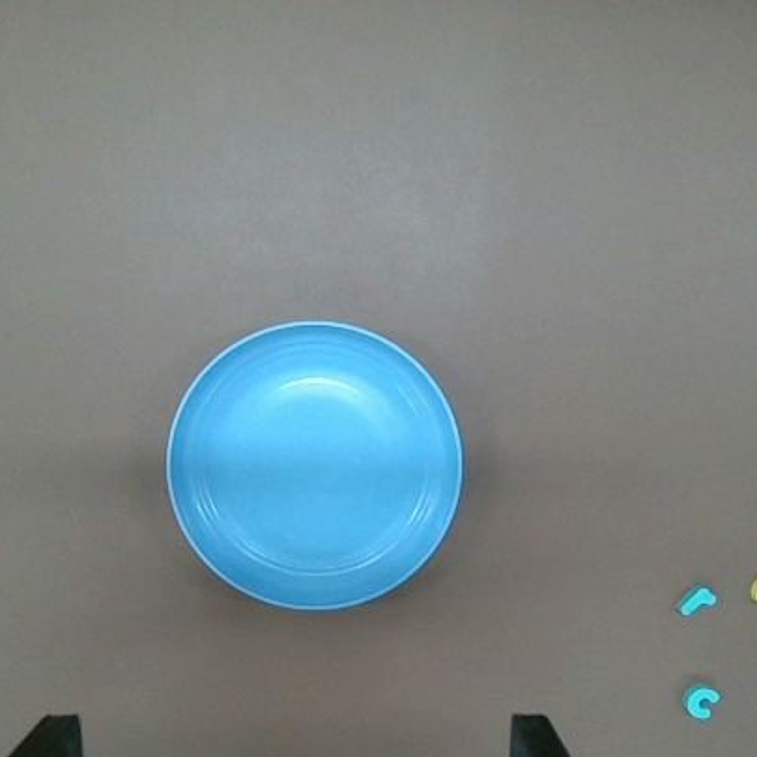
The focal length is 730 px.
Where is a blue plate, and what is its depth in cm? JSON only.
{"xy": [314, 470], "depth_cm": 50.6}
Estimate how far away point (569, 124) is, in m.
0.472
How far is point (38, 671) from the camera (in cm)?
53.2
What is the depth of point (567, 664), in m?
0.541
